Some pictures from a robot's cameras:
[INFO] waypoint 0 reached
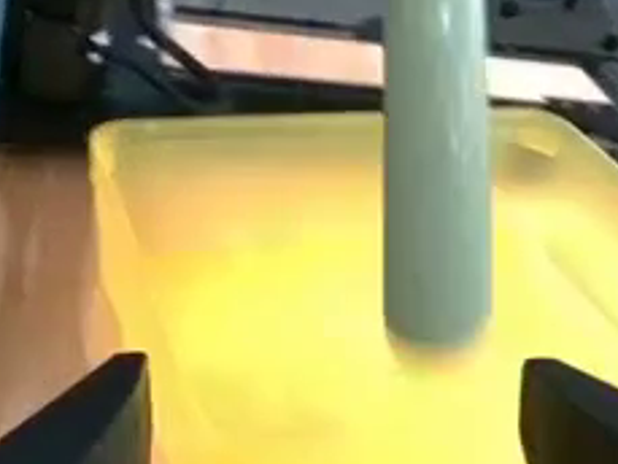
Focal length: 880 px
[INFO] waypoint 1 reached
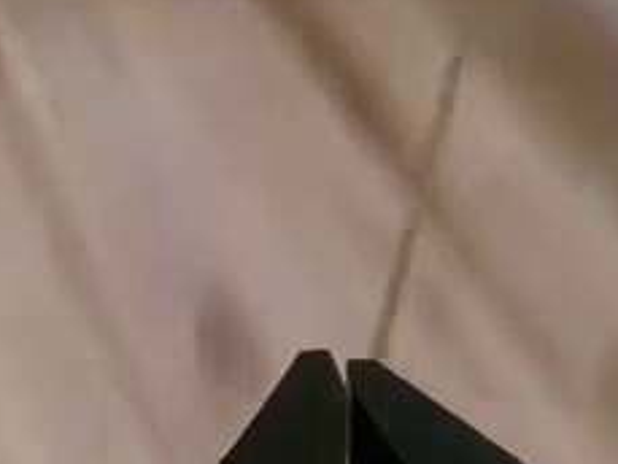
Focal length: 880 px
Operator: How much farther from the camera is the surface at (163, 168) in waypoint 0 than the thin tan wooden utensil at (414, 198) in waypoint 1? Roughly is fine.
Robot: 0.15 m
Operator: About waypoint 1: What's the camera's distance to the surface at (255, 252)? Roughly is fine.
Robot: 0.26 m
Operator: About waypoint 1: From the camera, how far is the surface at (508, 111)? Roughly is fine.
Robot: 0.26 m
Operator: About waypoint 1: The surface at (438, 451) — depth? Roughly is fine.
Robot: 0.08 m
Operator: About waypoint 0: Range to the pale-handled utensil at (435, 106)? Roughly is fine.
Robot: 0.14 m
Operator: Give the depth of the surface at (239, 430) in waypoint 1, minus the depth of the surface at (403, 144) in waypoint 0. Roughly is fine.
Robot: 0.09 m
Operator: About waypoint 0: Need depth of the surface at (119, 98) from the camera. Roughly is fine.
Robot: 0.49 m
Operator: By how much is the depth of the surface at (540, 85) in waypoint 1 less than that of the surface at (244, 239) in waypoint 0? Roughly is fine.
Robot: 0.17 m
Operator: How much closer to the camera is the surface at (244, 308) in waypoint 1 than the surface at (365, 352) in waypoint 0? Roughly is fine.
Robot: 0.14 m
